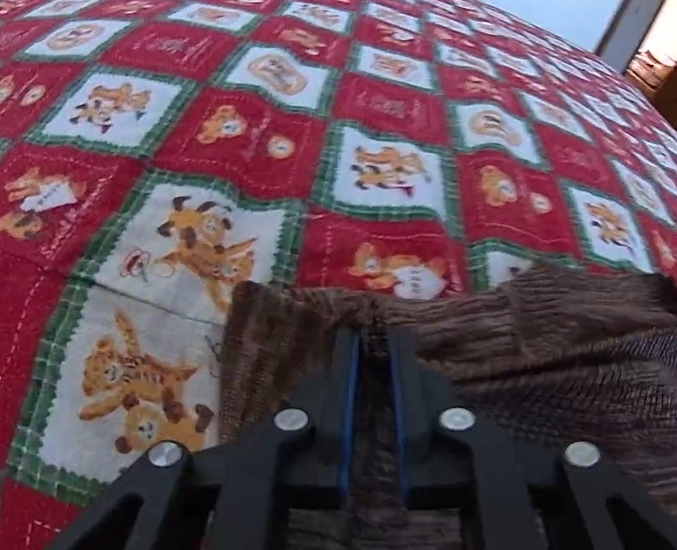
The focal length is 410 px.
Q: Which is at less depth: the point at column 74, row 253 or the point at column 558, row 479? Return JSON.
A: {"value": "point at column 558, row 479"}
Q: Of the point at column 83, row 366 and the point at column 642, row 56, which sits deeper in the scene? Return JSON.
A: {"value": "point at column 642, row 56"}
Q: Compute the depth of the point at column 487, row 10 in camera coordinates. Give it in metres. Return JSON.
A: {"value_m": 0.81}
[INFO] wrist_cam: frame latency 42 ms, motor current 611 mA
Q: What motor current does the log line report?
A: The log line reports a motor current of 611 mA.
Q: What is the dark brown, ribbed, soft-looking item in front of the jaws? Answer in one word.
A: Fabric
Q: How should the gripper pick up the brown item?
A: Pinch a fold gently and lift slowly.
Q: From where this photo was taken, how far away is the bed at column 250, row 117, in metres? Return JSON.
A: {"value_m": 0.24}
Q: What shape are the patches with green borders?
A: They are roughly square.
